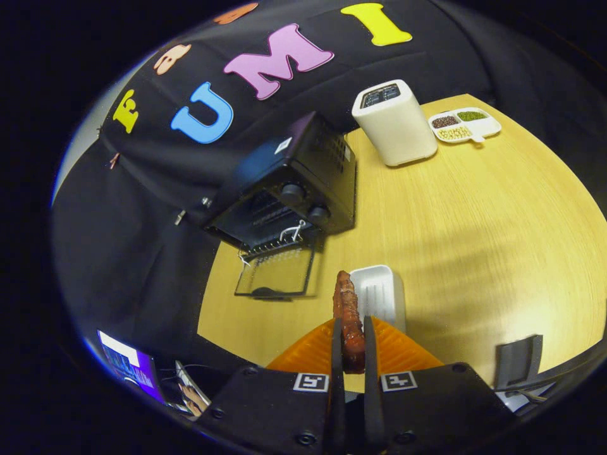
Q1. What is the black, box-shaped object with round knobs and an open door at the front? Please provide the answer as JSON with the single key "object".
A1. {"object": "toaster oven"}

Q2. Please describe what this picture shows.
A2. A gripper holds a brown, sausage-like item above a light wooden table bearing a black toaster oven with its door open, a white appliance-like container, a white tray and a small divided dish, with colourful letters on a dark cloth behind.

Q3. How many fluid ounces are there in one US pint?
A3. One US pint contains 16 US fluid ounces.

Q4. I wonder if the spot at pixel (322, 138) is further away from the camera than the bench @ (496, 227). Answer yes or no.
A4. Yes.

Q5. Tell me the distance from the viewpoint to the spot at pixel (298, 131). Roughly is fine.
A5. Around 34 centimeters.

